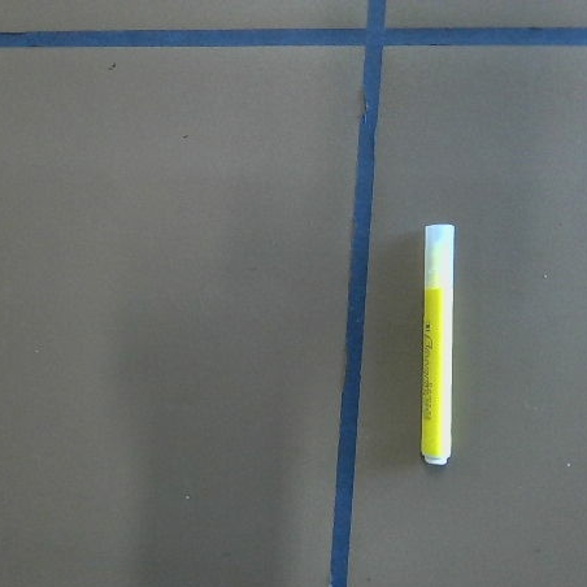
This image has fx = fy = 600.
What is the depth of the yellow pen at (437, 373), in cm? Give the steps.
Actual span ≈ 13.2 cm
Edge pixels: (436, 464), (439, 225)
Span in the image = √((439 - 436)² + (464 - 225)²) = 239 px
Distance = focal length × actual span / span in the image = 600 × 13.2 / 239 = 33.1 cm
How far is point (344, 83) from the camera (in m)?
0.353
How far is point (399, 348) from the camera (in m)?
0.347
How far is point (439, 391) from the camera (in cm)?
33.2
